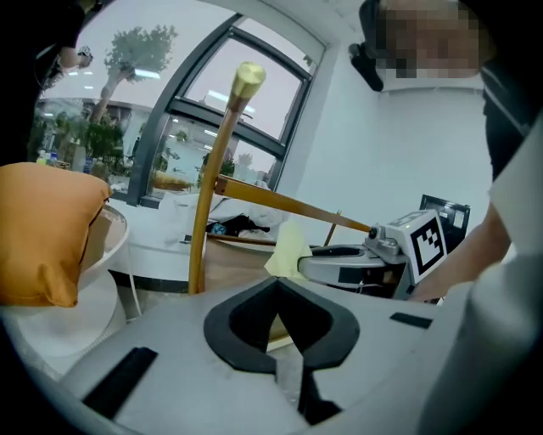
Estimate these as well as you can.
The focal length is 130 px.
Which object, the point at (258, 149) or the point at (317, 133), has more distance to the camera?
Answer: The point at (258, 149)
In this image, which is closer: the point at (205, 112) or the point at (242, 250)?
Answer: The point at (242, 250)
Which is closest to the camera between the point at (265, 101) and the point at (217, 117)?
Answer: The point at (217, 117)
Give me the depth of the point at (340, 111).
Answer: 79.3cm
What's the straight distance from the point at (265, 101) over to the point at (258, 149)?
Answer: 39.8cm
